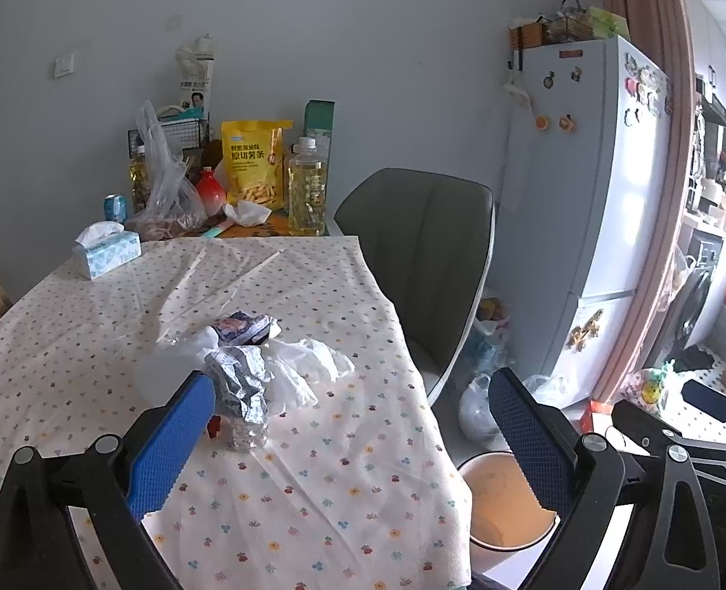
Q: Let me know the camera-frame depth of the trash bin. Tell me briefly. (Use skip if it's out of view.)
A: Looks like 65.1 cm.
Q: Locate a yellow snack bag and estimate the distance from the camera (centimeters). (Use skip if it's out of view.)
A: (253, 165), 89.6 cm
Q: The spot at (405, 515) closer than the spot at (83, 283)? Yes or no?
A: Yes.
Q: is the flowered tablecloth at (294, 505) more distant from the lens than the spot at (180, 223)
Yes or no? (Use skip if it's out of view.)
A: No.
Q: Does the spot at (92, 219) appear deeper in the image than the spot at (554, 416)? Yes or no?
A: Yes.
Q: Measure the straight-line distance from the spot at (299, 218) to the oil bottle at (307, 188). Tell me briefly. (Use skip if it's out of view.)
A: approx 7.5 cm
